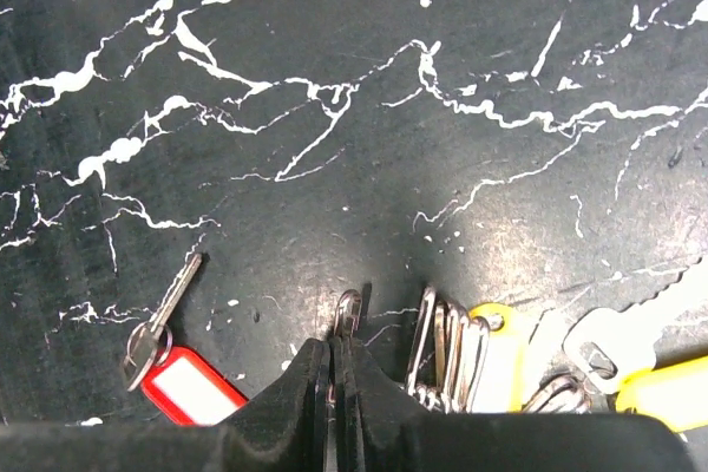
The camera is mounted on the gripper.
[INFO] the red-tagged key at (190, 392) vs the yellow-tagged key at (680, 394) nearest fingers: the red-tagged key
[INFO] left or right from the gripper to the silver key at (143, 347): left
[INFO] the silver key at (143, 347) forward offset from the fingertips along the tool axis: 9 millimeters
